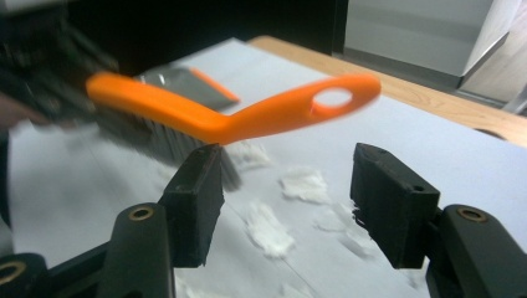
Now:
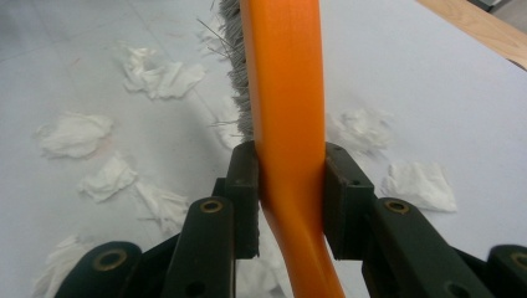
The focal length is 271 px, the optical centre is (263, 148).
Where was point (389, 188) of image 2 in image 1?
hidden
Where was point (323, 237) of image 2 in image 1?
on the gripper
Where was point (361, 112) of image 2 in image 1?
hidden
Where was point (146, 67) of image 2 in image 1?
hidden
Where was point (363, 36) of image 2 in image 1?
[353, 131]
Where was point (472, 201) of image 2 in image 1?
hidden
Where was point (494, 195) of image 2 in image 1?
hidden
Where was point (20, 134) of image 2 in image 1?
hidden
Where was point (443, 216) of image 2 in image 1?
hidden
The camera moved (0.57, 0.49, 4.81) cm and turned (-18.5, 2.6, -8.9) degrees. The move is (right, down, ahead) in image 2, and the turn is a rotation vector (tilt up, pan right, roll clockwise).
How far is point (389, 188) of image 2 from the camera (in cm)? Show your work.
Match in image 1: hidden, so can't triangulate
Depth by eye ≈ 21.1 cm
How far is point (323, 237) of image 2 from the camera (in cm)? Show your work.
Match in image 1: it moves with the camera, so can't triangulate
Depth by eye ≈ 9.3 cm
